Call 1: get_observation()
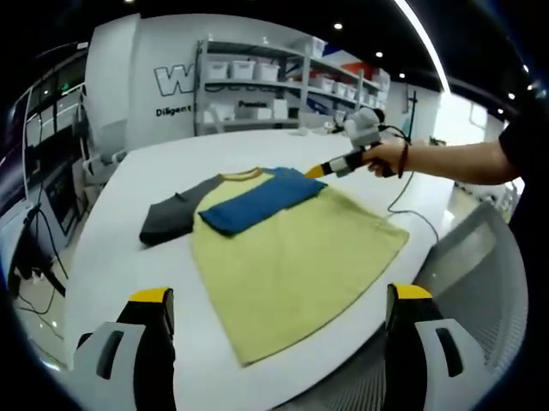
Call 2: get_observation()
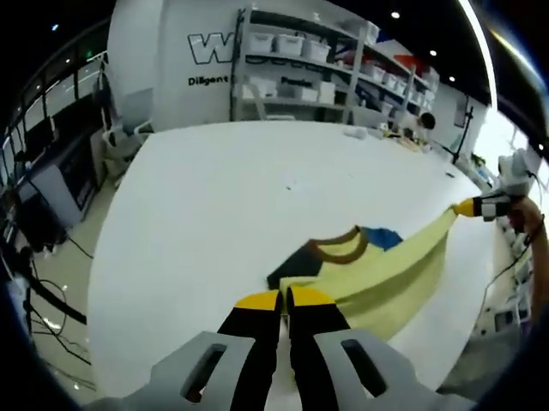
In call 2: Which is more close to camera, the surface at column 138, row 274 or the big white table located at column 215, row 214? the surface at column 138, row 274
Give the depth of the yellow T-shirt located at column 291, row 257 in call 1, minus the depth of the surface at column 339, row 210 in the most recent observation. -154 millimetres
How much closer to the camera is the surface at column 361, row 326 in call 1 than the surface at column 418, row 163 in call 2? 650 millimetres
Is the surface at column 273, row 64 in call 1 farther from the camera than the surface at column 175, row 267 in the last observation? yes
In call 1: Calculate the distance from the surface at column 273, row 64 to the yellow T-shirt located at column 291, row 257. 3329 millimetres
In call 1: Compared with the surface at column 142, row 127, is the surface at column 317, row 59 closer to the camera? no
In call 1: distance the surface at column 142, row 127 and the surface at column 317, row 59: 2802 millimetres
